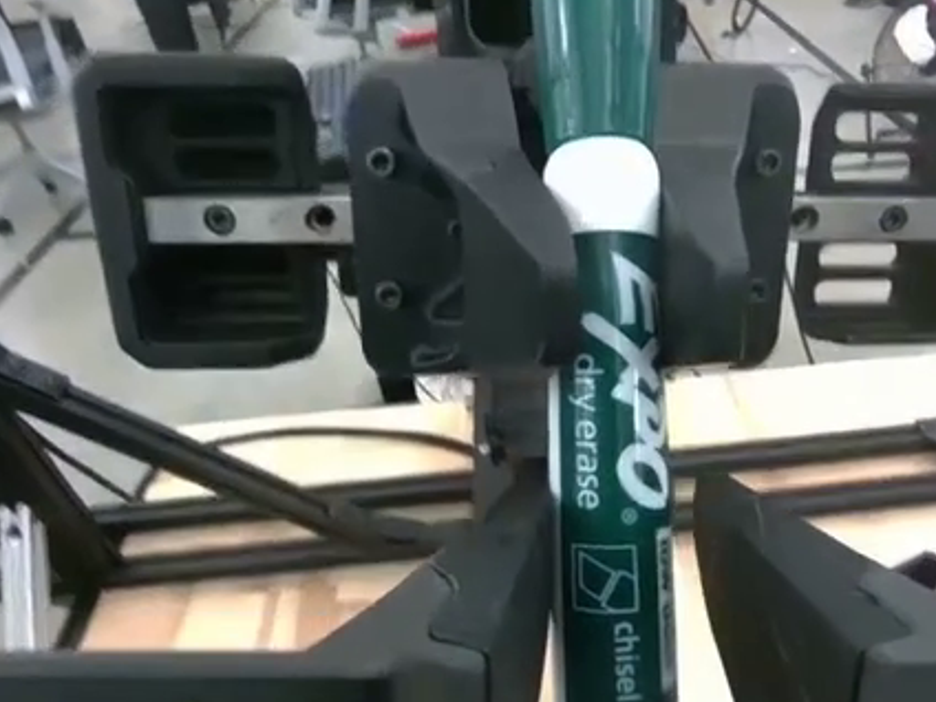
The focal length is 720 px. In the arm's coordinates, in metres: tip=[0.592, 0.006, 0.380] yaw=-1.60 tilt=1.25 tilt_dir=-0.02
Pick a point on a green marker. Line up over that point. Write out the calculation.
Green marker: at (605, 413)
Where the gripper would land: (622, 493)
Gap right in the picture ≈ -0.004 m
Gap up in the picture ≈ -0.003 m
Picture right, in the arm's axes = (cos(yaw), sin(yaw)) = (cos(-1.60), sin(-1.60)) = (-0.029, -1.000)
Picture up, in the arm's axes = (-sin(yaw), cos(yaw)) = (1.000, -0.029)
Move = gap right · picture right + gap up · picture up = -0.004 · (-0.029, -1.000) + (-0.003) · (1.000, -0.029) = (-0.003, 0.004) m
New position = tip + move = (0.592, 0.006) + (-0.003, 0.004) = (0.589, 0.010) m
Length of the move = √((-0.003)² + 0.004²) = 0.005 m
Already lined up (within 0.02 m)? 0.005 < 0.02, so yes
